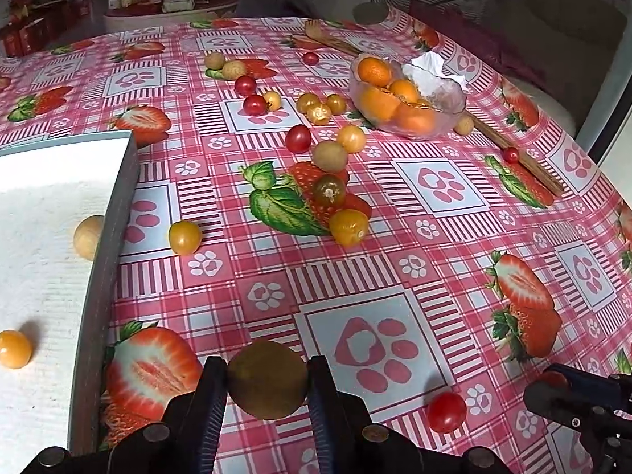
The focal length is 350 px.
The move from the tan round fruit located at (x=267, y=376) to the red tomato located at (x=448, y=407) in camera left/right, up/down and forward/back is 3 inches right, 1 inch down and 1 inch forward.
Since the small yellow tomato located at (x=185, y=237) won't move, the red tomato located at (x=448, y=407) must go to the left in the image to meet it.
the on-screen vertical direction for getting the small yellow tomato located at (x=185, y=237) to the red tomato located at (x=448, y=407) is down
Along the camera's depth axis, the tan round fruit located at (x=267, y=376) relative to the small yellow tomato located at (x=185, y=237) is closer.
